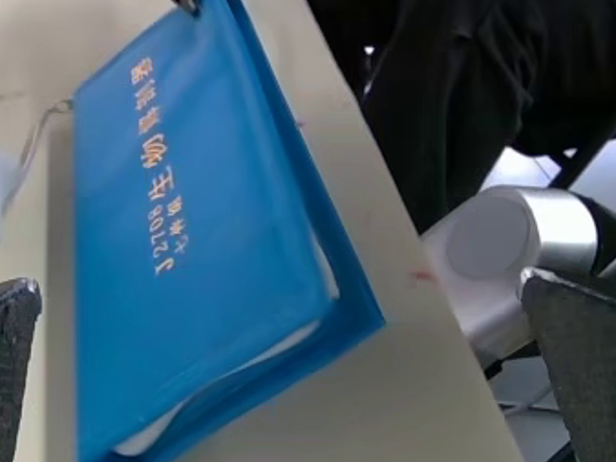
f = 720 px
Relative to the camera, point (419,134) sits at a depth of 76.5 centimetres.
The distance between the camera and point (174,225) comes out to 20.6 centimetres.
Looking at point (342,282) and point (128,145), what sits nearer the lens is point (342,282).
Along the camera's viewing axis, point (163,143) is 23.1 centimetres out.
From the camera's viewpoint, the farther of point (185,178) and point (565,304) is point (185,178).
Taking depth into account, point (419,134) and point (342,282) are 60.8 centimetres apart.
